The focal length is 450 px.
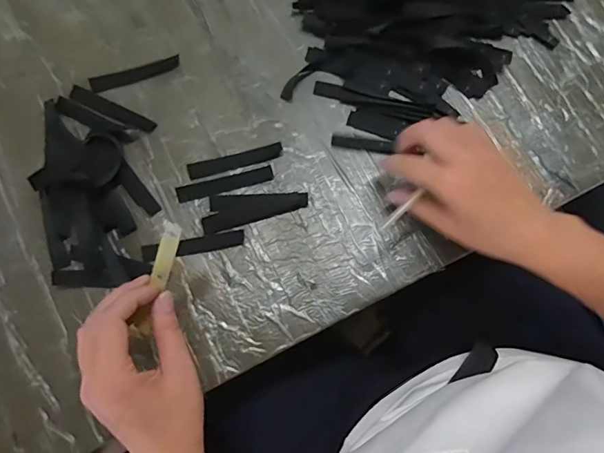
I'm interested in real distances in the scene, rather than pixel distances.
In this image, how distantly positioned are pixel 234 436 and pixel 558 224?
0.388m

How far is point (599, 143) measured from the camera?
42.6 cm

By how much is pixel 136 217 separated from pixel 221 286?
0.103m

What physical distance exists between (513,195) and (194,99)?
30.7 centimetres

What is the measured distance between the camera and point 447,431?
0.924ft

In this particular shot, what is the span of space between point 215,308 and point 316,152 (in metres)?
0.173

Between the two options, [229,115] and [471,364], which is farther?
[229,115]

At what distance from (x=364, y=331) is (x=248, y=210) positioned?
0.235 m

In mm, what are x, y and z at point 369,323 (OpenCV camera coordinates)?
(85, 121, 555)

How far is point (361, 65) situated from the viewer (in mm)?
440

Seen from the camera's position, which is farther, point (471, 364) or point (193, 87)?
point (193, 87)

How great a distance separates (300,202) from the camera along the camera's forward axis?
1.375ft

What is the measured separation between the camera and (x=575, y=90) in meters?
0.436

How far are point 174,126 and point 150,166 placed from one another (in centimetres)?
4.7

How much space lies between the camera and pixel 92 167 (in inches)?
16.29

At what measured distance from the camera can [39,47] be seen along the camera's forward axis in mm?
461

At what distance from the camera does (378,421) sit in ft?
1.277

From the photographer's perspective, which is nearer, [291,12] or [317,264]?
[317,264]

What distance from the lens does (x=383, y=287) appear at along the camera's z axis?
0.400m

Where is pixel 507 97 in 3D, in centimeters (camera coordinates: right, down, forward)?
(20.4, -12.8, 43.7)

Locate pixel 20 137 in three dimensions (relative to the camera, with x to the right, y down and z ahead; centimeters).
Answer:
(-27.1, -8.6, 43.6)
